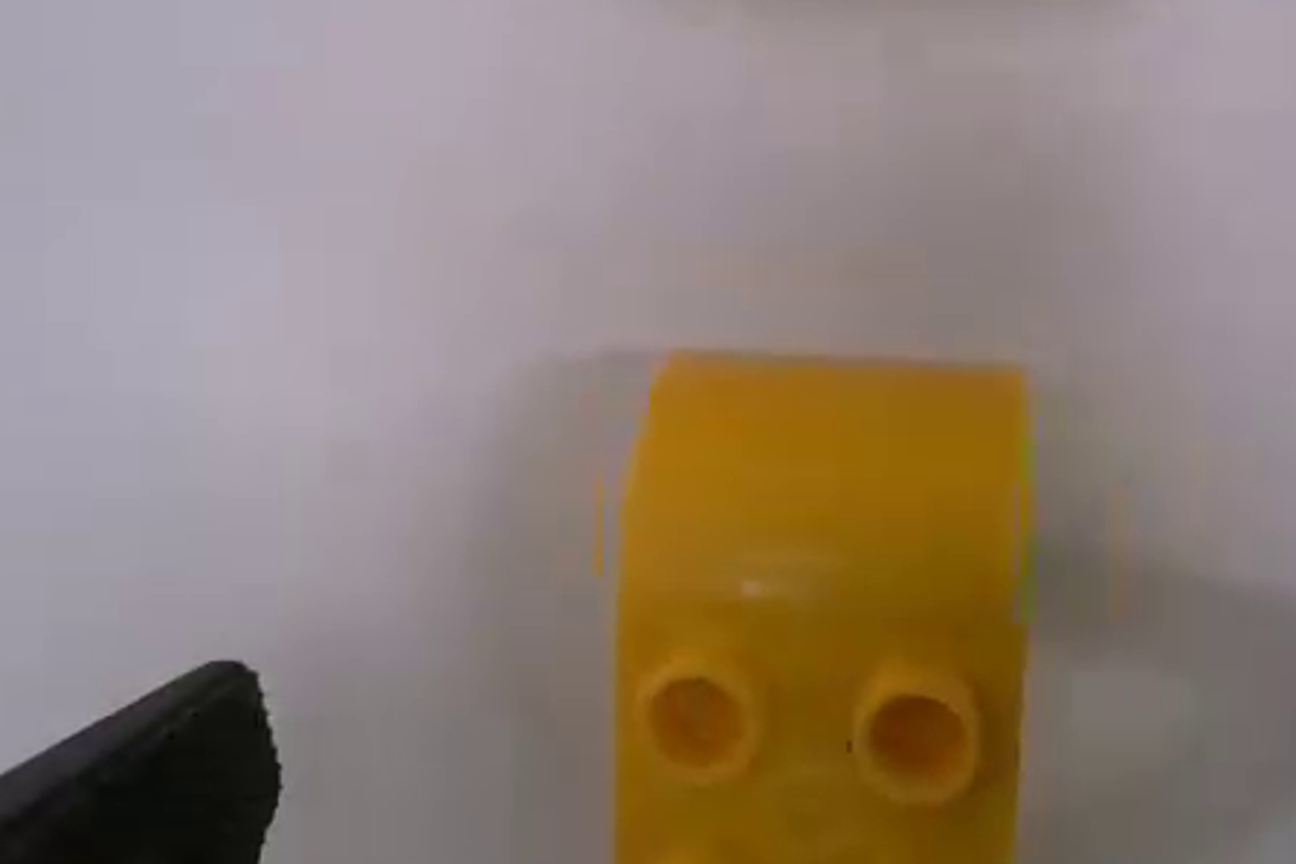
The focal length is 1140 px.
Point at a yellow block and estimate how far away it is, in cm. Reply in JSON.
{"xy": [824, 517], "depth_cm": 8.4}
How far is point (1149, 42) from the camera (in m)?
0.10
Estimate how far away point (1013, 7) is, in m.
0.10
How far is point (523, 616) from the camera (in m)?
0.11
